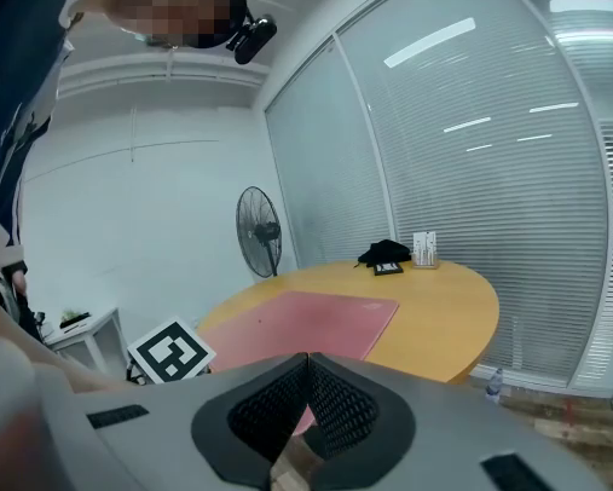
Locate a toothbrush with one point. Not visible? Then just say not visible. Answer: not visible
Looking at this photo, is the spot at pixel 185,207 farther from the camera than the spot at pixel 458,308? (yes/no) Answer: yes
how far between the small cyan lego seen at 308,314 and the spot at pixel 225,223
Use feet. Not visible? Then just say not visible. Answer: not visible
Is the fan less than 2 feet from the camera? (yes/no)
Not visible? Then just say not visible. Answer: no
